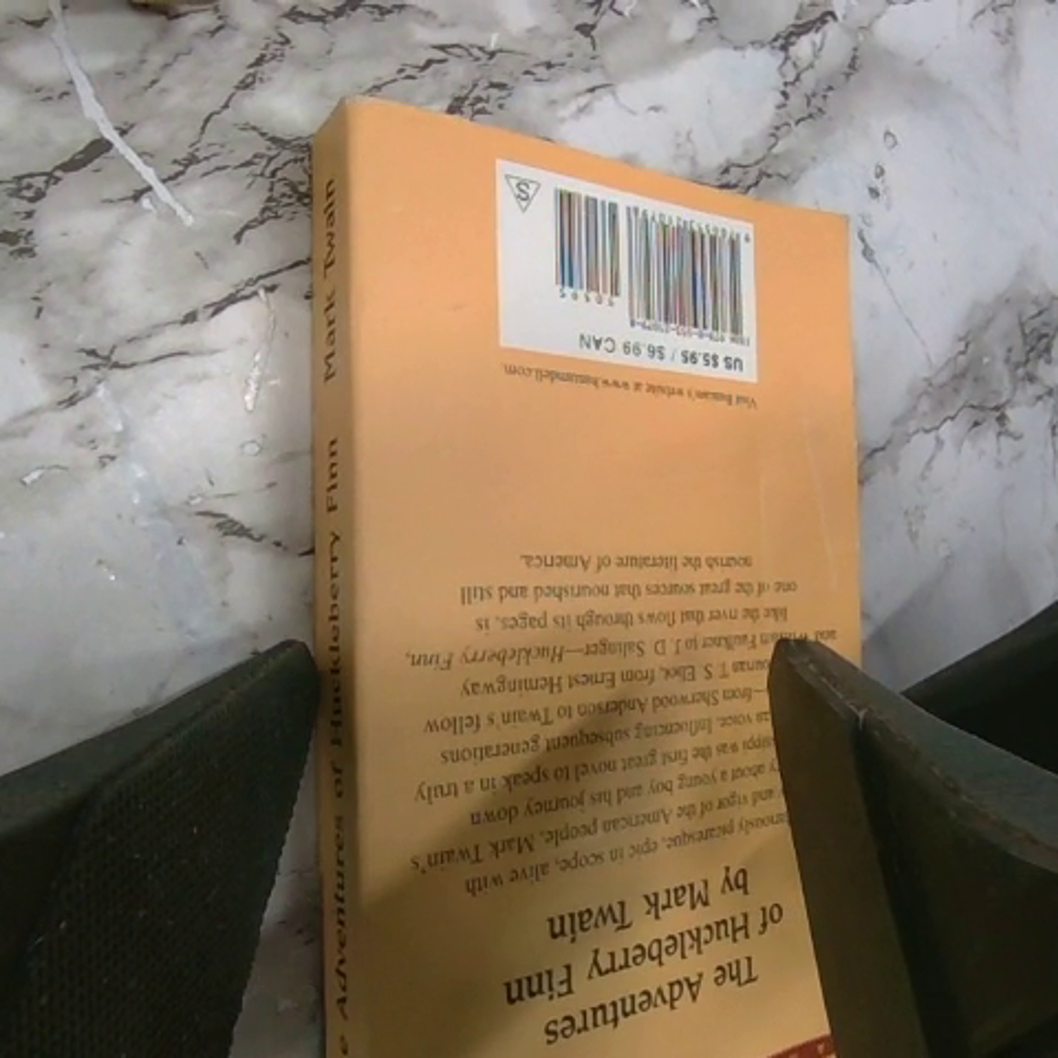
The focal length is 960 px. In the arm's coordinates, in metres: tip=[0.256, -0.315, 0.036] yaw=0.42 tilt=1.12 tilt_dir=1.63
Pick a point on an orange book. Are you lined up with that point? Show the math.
Orange book: at (587, 419)
Going straight down, the gripper lands at: (519, 659)
Error right in the image ≈ 0.013 m
Error up in the image ≈ 0.040 m
Image right, in the arm's axes = (cos(yaw), sin(yaw)) = (cos(0.42), sin(0.42)) = (0.913, 0.408)
Image up, in the arm's axes = (-sin(yaw), cos(yaw)) = (-0.408, 0.913)
Move = error right × image right + error up × image up = 0.013 × (0.913, 0.408) + 0.040 × (-0.408, 0.913) = (-0.004, 0.042) m
Target = tip + move = (0.256, -0.315) + (-0.004, 0.042) = (0.252, -0.273) m
Length of the move = √((-0.004)² + 0.042²) = 0.042 m
Lined up (within 0.02 m)? 0.042 ≥ 0.02, so no
